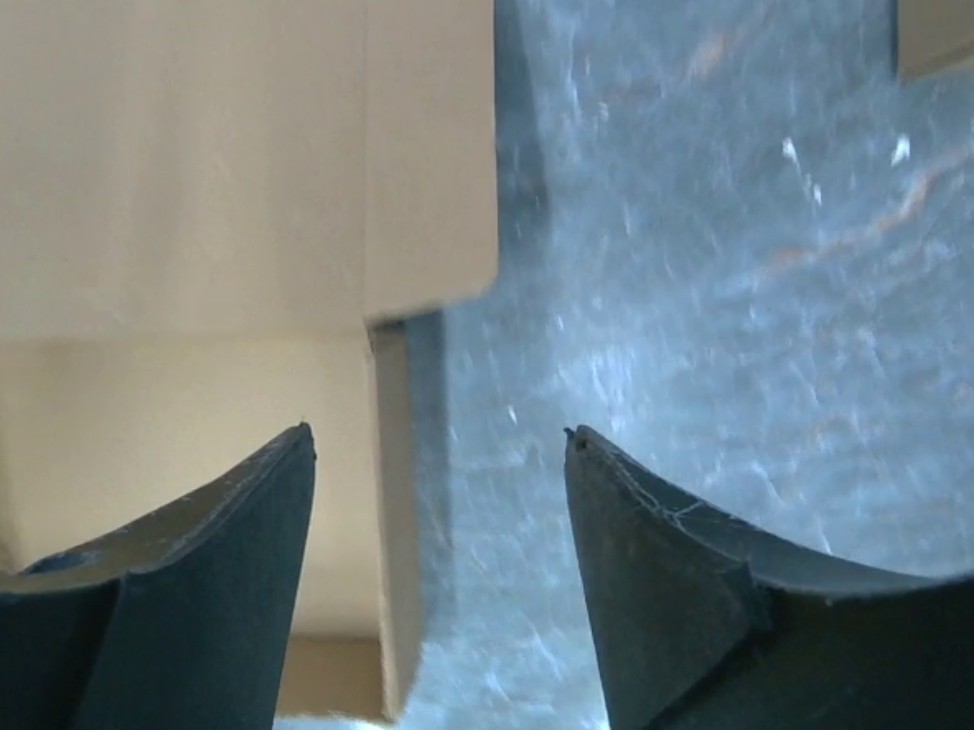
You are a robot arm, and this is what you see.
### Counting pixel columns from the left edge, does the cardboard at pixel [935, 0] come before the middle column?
no

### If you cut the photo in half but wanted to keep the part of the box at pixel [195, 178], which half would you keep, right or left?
left

